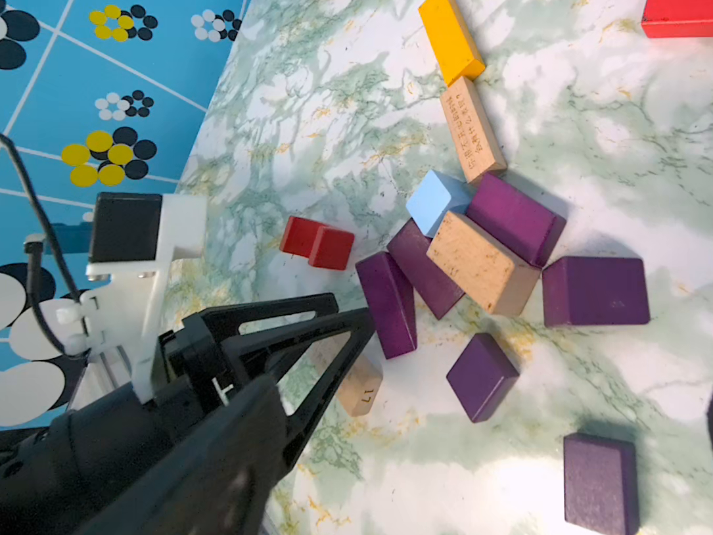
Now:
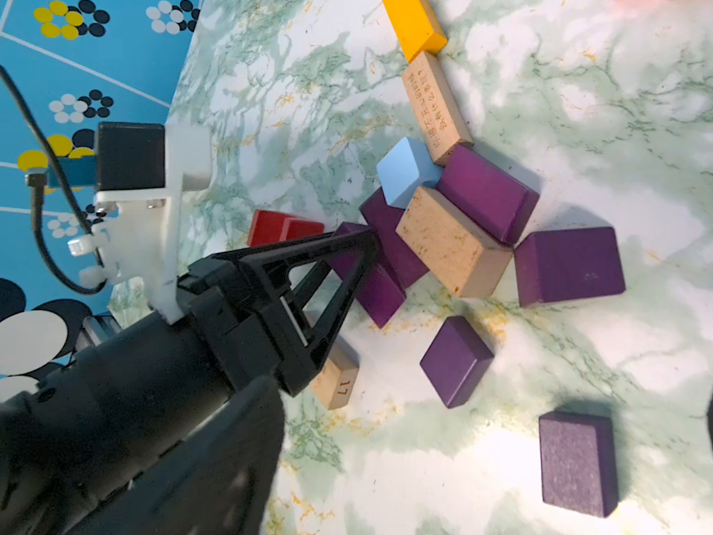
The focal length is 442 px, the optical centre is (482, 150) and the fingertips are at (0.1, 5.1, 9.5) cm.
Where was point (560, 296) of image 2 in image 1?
[588, 320]
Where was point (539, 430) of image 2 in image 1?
[563, 450]
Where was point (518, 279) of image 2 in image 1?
[545, 301]
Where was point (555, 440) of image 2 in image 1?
[580, 461]
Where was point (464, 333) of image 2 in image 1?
[491, 350]
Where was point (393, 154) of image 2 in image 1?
[426, 178]
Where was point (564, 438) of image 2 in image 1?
[588, 460]
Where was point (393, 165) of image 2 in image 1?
[424, 192]
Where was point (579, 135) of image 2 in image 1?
[612, 166]
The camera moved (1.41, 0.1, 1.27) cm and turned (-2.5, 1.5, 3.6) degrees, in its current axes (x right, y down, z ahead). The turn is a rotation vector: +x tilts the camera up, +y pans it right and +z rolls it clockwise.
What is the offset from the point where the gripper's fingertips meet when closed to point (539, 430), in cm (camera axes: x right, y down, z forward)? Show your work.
In image 1: (563, 450)
Lens distortion: small
Corrected for the turn = (563, 450) rotated by (2.5, -1.5, -3.6) degrees = (566, 416)
Disparity in x = 566 - 539 = 27 px
Pixels from centre = 566 - 482 = 84 px
Depth = (focal length * move right - pixels from centre * move ahead) / disparity = (442 * 1.41 - 84 * 1.27) / 27 = (623.22 - 106.68) / 27 = 516.54 / 27 = 19.1 cm
Right of the camera ~ 2.4 cm
Down from the camera ~ 11.3 cm
From the fingertips = (right, down, depth) - fingertips = (2.4, 11.3, 19.1) - (0.1, 5.1, 9.5) = (2.3, 6.2, 9.6) cm
If I closed now, would that point be between the fingertips? no
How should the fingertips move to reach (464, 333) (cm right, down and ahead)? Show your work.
In image 1: (491, 350)
Lens distortion: small
Corrected for the turn = (491, 350) rotated by (2.5, -1.5, -3.6) degrees = (491, 327)
Disparity in x = 491 - 464 = 27 px
Pixels from centre = 491 - 482 = 9 px
Depth = (focal length * move right - pixels from centre * move ahead) / disparity = (442 * 1.41 - 9 * 1.27) / 27 = (623.22 - 11.43) / 27 = 611.79 / 27 = 22.7 cm
Right of the camera ~ -1.0 cm
Down from the camera ~ 8.8 cm
From the fingertips = (right, down, depth) - fingertips = (-1.0, 8.8, 22.7) - (0.1, 5.1, 9.5) = (-1.1, 3.7, 13.2) cm
If I closed now, would that point be between the fingertips? no
